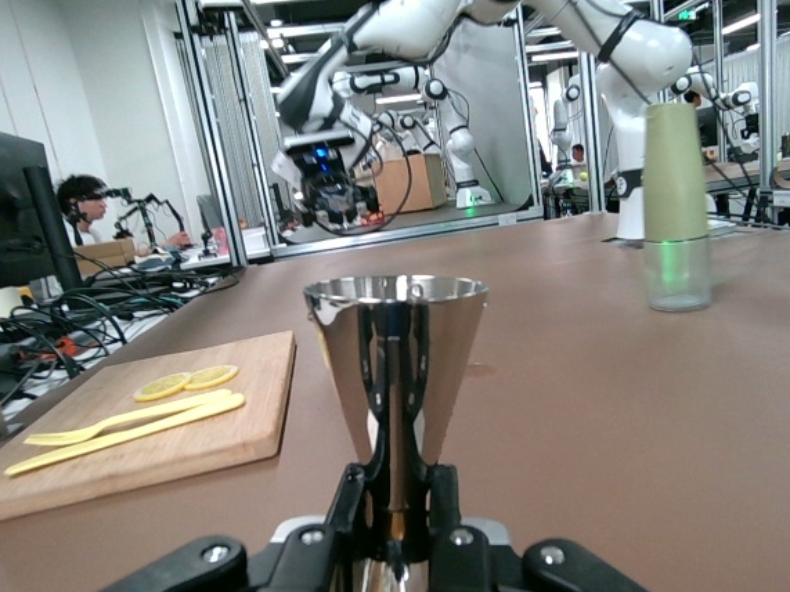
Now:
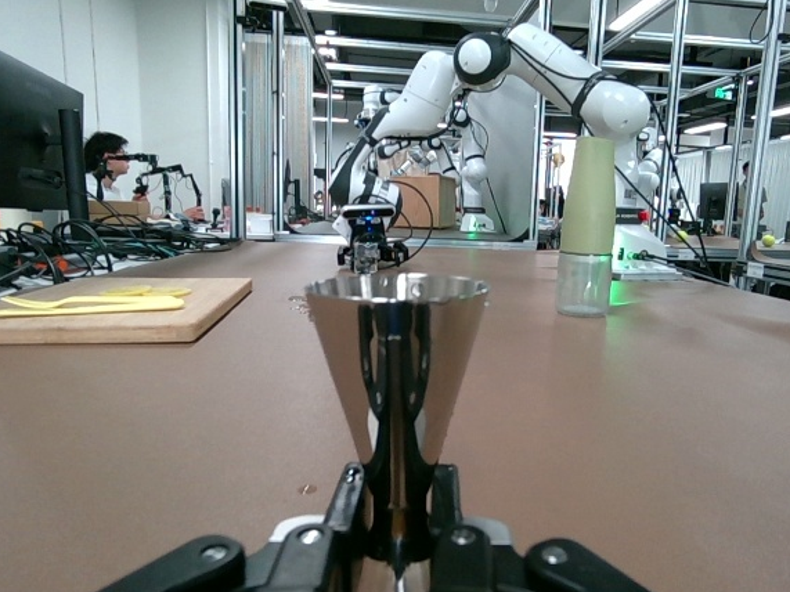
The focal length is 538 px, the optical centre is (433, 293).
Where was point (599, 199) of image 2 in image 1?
[687, 175]
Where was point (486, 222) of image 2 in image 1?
[482, 193]
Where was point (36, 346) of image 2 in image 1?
[89, 505]
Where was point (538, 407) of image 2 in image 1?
[779, 495]
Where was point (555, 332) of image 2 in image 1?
[679, 344]
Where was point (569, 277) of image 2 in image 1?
[661, 268]
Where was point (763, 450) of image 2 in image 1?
out of view
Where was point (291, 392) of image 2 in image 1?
hidden
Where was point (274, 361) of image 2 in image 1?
hidden
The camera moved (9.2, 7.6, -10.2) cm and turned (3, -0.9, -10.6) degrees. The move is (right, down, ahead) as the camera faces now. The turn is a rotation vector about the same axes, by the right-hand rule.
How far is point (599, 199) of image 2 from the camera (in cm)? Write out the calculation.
Same point in image 1: (687, 175)
Lens distortion: small
Without the rotation = (687, 175) rotated by (-3, 0.9, 10.6) degrees = (710, 253)
Shift in x = 710 - 599 = 111 px
Pixels from centre = 710 - 433 = 277 px
Depth = (focal length * move right - pixels from centre * move ahead) / shift = (538 * 9.2 - 277 * (-10.2)) / 111 = (4949.6 - (-2825.4)) / 111 = 7775 / 111 = 70.0 cm
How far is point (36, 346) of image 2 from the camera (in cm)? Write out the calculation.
Same point in image 1: (89, 505)
Lens distortion: small
Without the rotation = (89, 505) rotated by (-3, 0.9, 10.6) degrees = (59, 468)
Shift in y = 468 - 346 = 122 px
Pixels from centre = 468 - 293 = 175 px
Depth = (focal length * move down - pixels from centre * move ahead) / shift = (538 * 7.6 - 175 * (-10.2)) / 122 = (4088.8 - (-1785)) / 122 = 5873.8 / 122 = 48.1 cm
